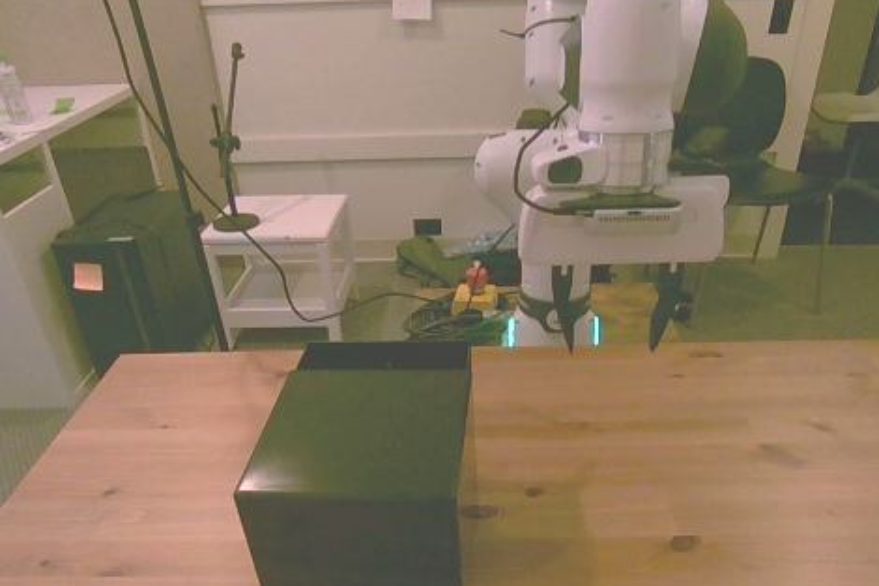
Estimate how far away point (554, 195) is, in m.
0.679
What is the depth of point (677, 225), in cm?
69.4
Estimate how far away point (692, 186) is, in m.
0.678
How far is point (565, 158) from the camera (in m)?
0.663
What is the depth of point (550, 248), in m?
0.709
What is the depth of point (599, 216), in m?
0.696
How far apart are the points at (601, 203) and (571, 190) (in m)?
0.032
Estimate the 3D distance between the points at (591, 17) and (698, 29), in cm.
13.0
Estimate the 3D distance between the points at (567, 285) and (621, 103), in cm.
17.6
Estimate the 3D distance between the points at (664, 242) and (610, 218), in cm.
5.8
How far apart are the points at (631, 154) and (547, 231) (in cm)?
10.4
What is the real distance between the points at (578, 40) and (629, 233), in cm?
18.0
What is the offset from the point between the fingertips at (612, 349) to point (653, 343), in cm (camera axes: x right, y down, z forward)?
3.9, -0.5, -1.6
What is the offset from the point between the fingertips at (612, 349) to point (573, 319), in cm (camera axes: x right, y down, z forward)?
-4.6, -2.9, -2.4
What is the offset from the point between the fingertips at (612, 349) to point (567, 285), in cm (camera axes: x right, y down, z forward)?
-5.4, -6.1, -4.0
